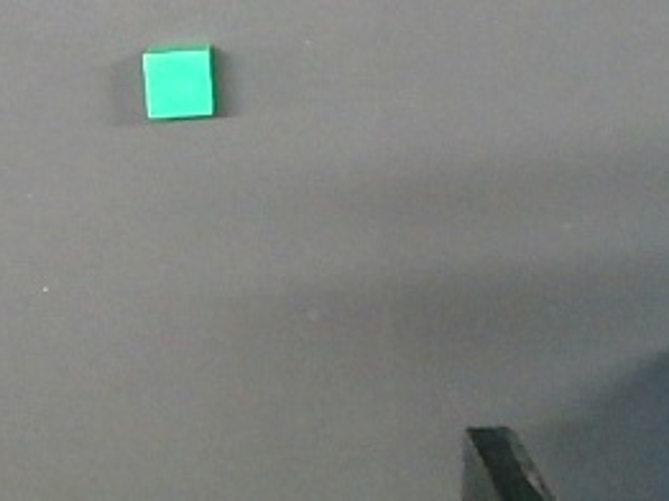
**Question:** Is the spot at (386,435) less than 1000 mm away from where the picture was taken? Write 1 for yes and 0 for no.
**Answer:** 1

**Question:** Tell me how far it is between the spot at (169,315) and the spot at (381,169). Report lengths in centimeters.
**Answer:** approximately 15.3 cm

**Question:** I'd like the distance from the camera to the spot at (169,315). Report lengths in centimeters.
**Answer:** approximately 59.6 cm

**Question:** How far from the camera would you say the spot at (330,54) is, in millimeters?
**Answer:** approximately 554 mm

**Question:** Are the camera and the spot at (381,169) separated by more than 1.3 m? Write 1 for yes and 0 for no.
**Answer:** 0

